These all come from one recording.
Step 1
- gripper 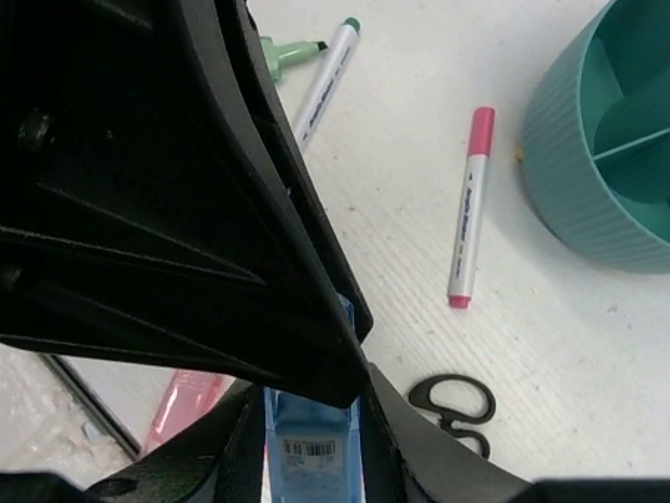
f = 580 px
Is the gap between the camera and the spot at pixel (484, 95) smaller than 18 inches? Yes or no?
yes
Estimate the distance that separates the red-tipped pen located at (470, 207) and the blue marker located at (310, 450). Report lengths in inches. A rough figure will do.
10
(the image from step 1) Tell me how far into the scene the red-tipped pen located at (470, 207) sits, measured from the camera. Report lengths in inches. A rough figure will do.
14
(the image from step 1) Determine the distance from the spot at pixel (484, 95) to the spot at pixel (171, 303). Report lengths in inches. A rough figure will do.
12
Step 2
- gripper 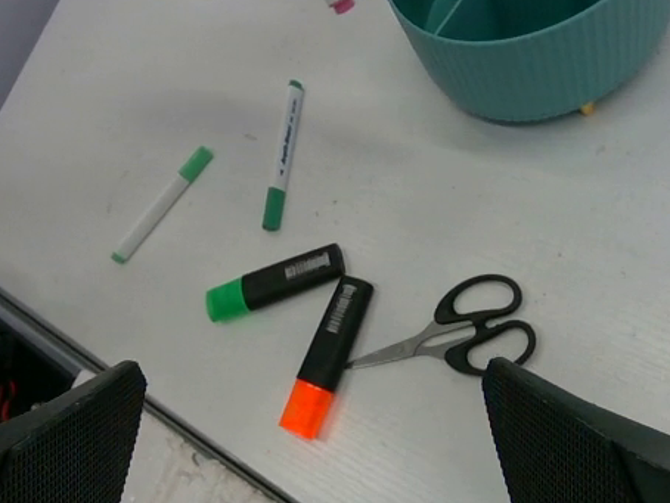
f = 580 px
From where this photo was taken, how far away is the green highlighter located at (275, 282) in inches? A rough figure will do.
15
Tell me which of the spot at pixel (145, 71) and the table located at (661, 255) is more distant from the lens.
spot at pixel (145, 71)
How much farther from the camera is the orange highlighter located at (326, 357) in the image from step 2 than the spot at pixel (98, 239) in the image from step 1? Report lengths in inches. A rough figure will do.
10
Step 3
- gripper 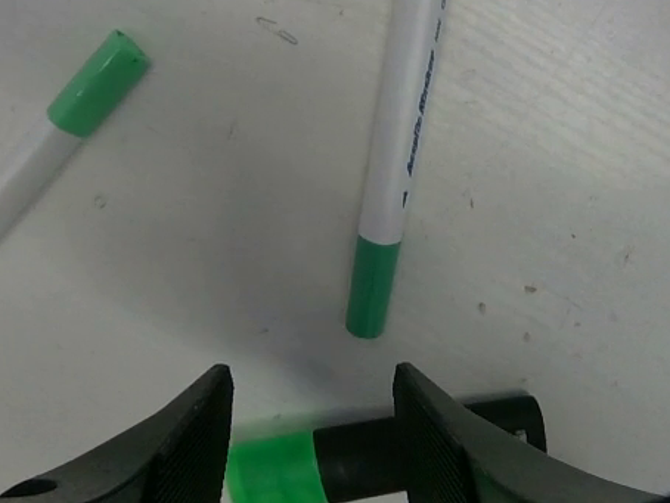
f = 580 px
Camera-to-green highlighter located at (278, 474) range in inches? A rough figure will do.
7
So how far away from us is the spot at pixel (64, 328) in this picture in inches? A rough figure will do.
7
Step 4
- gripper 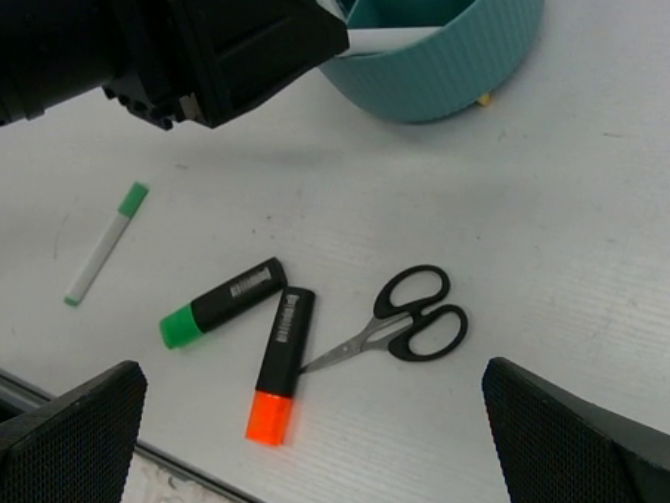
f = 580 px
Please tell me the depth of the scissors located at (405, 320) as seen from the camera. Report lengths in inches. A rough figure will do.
14
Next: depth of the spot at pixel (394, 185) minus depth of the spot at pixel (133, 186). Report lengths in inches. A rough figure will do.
-4
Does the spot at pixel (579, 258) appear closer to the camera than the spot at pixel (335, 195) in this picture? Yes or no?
yes
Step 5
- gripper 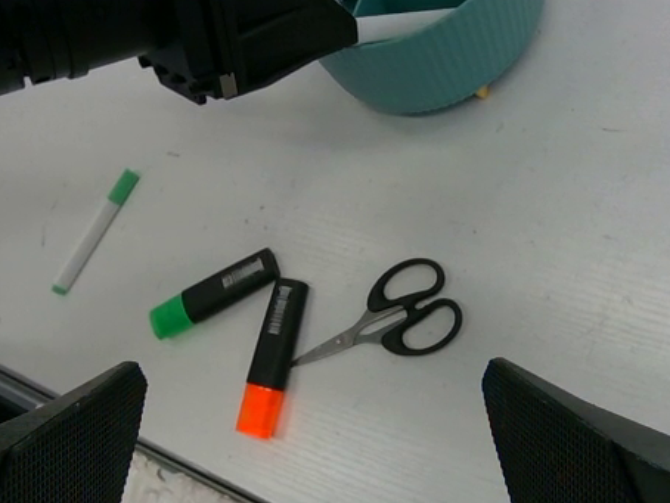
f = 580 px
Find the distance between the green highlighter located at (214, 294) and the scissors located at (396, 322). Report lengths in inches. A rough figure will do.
5
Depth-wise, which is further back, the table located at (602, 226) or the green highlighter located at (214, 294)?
green highlighter
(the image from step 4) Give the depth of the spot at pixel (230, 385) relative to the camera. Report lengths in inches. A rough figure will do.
16
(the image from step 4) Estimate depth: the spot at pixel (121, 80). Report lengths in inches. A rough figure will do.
9
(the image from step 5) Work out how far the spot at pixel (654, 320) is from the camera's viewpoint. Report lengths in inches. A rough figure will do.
12
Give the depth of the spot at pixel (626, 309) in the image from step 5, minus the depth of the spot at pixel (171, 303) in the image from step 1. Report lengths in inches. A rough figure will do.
8
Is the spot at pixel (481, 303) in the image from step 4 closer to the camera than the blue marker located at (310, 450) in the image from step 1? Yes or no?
no
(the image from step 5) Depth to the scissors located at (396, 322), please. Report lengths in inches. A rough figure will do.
14
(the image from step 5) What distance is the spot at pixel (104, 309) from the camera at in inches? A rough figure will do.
18
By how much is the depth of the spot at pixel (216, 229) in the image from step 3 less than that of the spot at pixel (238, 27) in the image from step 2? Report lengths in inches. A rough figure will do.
14
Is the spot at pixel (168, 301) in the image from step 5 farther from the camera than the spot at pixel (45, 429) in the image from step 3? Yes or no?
yes
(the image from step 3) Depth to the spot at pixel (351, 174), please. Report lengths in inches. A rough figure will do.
7
